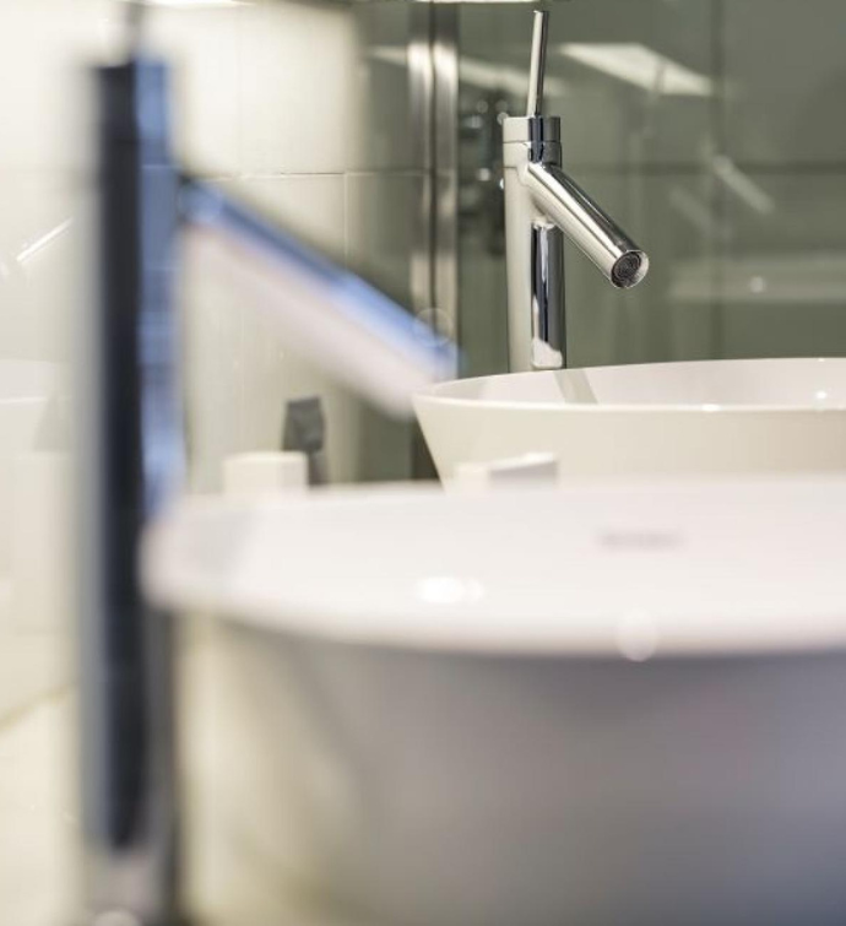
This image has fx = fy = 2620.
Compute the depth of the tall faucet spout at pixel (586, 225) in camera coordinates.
roughly 2.05 m
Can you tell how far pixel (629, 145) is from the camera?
roughly 2.75 m
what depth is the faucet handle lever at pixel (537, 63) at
roughly 2.13 m
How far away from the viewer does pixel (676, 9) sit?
roughly 2.74 m
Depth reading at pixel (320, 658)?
roughly 1.33 m
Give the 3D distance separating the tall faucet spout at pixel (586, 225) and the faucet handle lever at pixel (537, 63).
roughly 0.16 m
